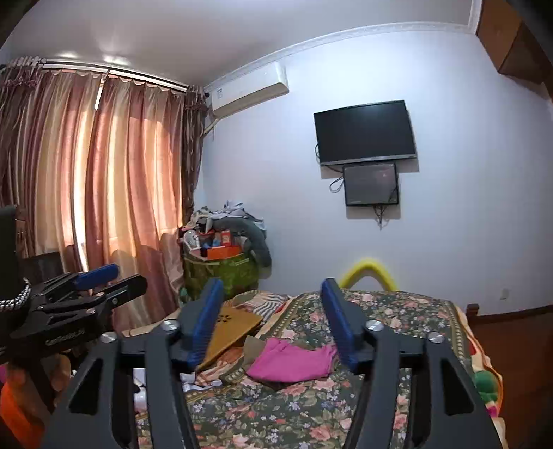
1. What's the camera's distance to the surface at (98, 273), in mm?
about 172 mm
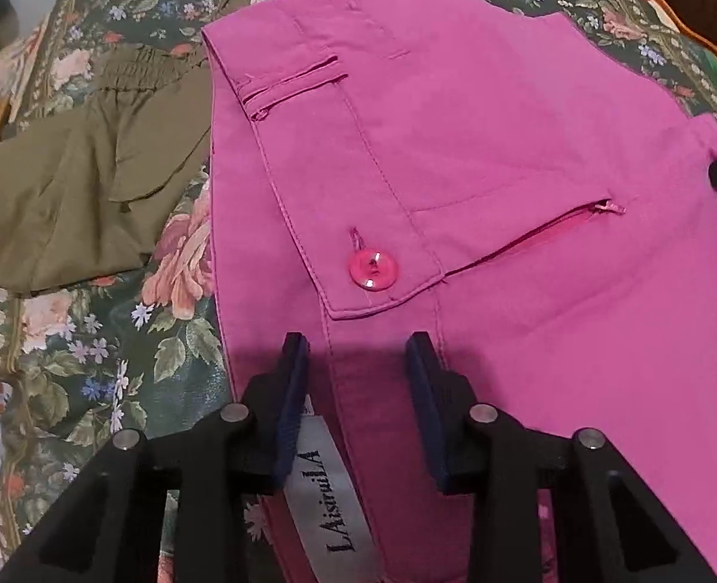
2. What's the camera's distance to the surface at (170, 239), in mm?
about 145 mm
